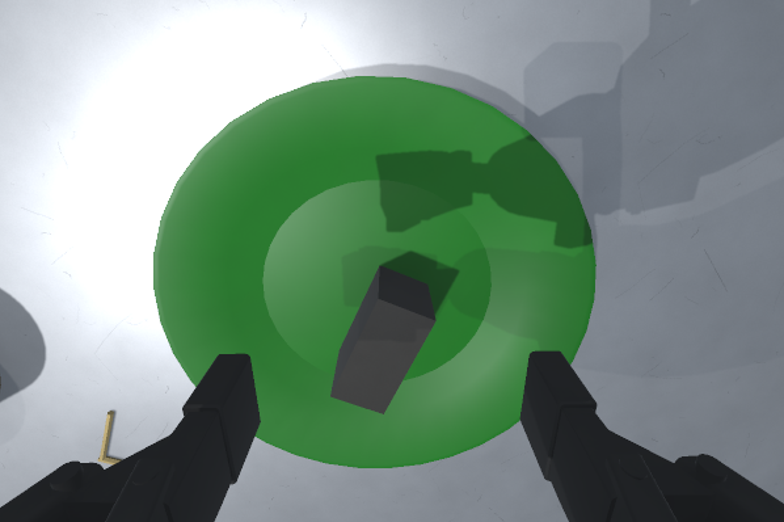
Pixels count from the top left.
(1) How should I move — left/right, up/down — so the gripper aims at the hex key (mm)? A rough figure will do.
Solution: Relative to where the gripper currently aims, the hex key lies 197 millimeters left and 142 millimeters down.
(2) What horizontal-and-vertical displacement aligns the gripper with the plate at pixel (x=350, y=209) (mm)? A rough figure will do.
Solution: Aiming the tool tip at the plate without moving forward requires 21 millimeters left and 26 millimeters up.
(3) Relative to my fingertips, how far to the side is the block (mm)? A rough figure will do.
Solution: The lateral move that lines the hand up with the block is 3 millimeters left.
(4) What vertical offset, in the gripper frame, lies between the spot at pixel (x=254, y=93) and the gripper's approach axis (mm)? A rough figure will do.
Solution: The gripper's vertical error to the spot at pixel (x=254, y=93), expressed in its own frame, is 85 millimeters up.
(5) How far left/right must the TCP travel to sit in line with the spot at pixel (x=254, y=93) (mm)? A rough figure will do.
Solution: Measured sideways from the fingers, the position of the spot at pixel (x=254, y=93) is 67 millimeters left.
